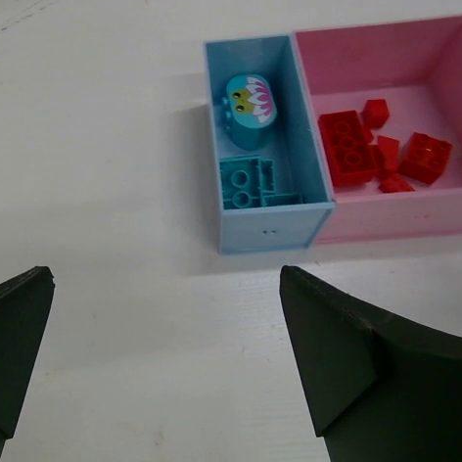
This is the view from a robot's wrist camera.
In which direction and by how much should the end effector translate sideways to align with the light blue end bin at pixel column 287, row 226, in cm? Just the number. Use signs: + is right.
8.4
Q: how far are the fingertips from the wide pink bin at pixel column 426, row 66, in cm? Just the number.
35.6
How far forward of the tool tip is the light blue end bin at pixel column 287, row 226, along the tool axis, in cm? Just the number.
9.3
